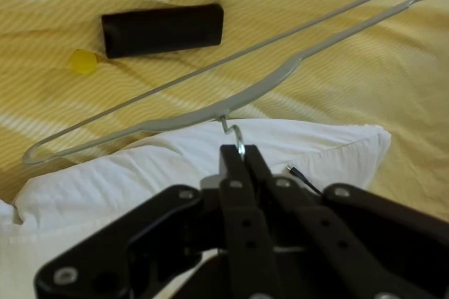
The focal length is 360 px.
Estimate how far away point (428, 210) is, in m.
0.88
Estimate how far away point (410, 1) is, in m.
0.51
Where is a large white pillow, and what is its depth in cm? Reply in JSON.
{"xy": [82, 187], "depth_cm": 45.4}
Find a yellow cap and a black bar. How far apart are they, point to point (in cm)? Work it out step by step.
Yellow cap: at (83, 61), depth ≈ 46.1 cm
Black bar: at (162, 30), depth ≈ 45.5 cm
Offset in the image plane ≈ 10.9 cm
Depth offset = 46.1 - 45.5 = 0.6 cm
Total distance = sqrt(offset in the image plane^2 + depth offset^2) = sqrt(10.9^2 + 0.6^2) = 10.9 cm
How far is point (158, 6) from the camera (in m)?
0.43
